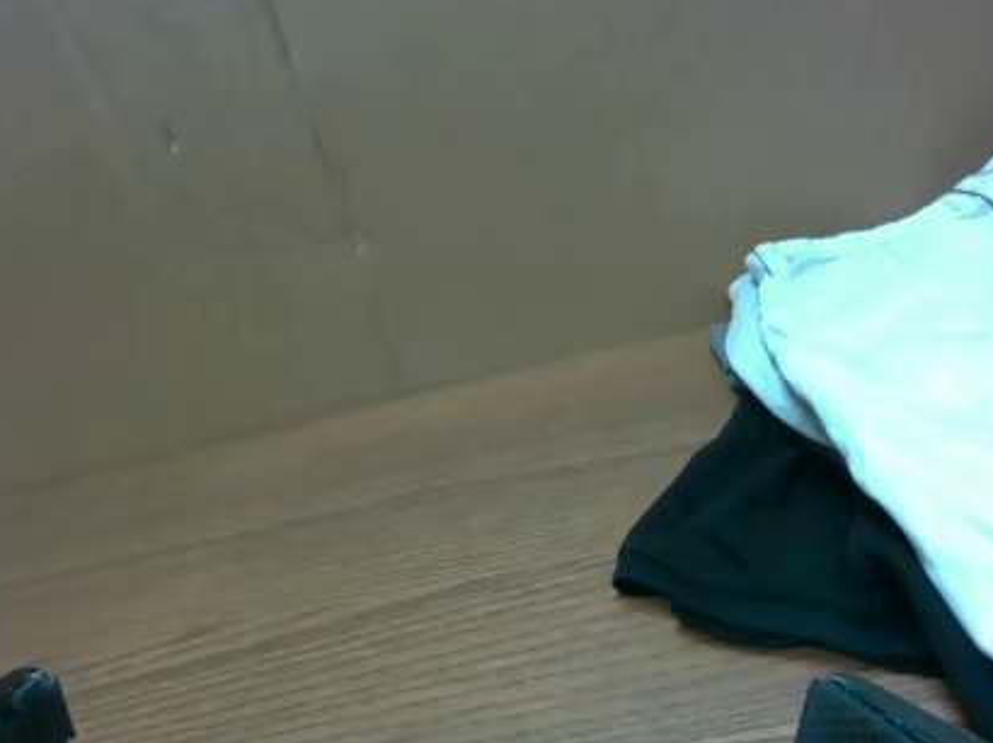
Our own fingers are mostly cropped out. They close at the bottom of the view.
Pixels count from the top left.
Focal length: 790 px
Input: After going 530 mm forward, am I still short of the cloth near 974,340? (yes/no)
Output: No
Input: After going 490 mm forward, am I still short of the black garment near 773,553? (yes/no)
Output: No
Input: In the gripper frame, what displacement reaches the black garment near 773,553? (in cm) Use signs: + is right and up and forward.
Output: 14.5, -11.8, 21.1
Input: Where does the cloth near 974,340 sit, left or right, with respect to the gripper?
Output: right
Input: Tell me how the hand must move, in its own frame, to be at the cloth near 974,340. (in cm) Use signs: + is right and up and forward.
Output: 24.1, -3.9, 26.3
